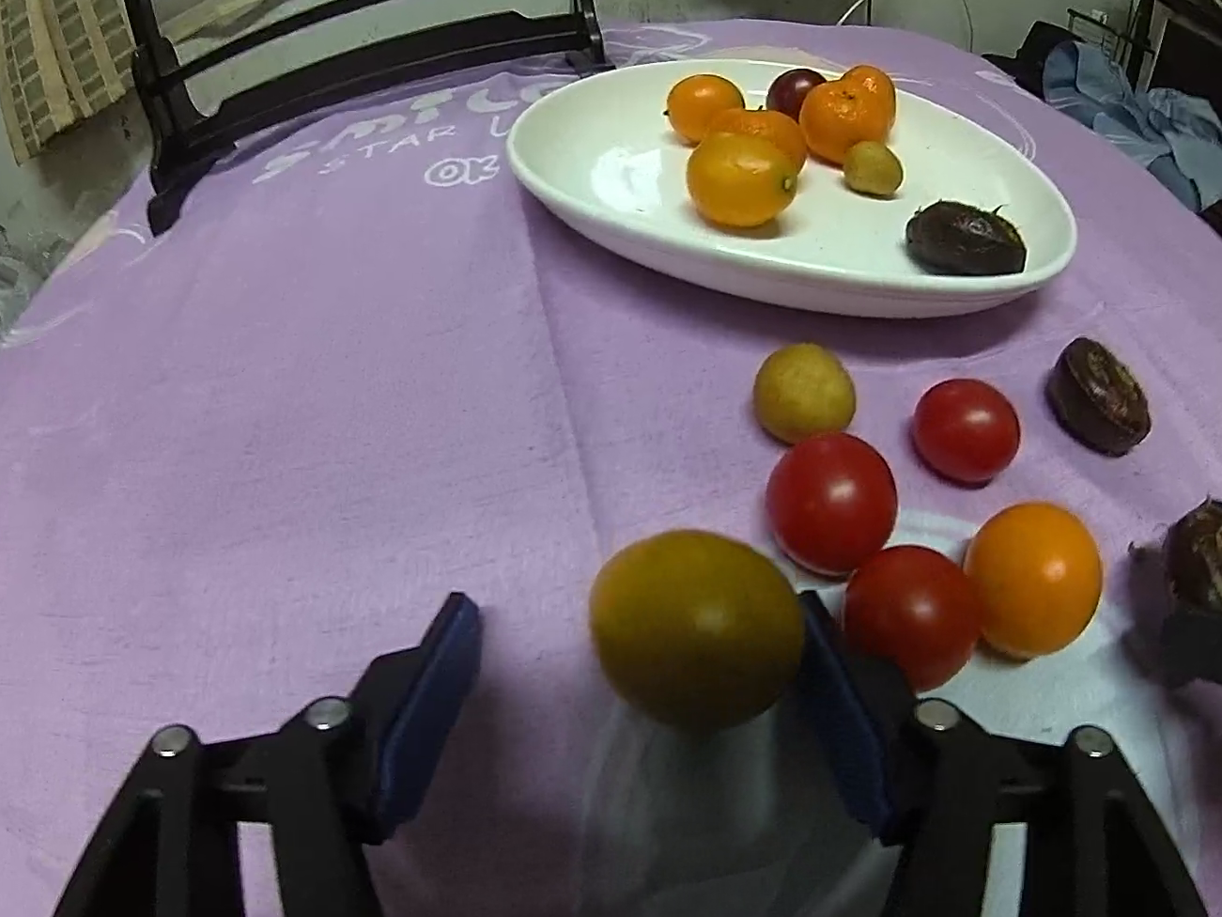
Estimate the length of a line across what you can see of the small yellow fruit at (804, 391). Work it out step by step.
Real span ≈ 2.6 cm
Endpoints: (752, 406), (851, 378)
Apparent span = √((851 - 752)² + (406 - 378)²) = 103 px
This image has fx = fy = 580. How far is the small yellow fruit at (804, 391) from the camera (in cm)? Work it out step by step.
Distance from the camera = focal length × real span / apparent span = 580 × 2.6 / 103 = 14.6 cm
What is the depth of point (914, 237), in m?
0.183
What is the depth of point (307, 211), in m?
0.249
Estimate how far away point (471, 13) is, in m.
0.757
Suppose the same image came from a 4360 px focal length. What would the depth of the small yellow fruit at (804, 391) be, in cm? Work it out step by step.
Distance from the camera = focal length × real span / apparent span = 4360 × 2.6 / 103 = 110.1 cm
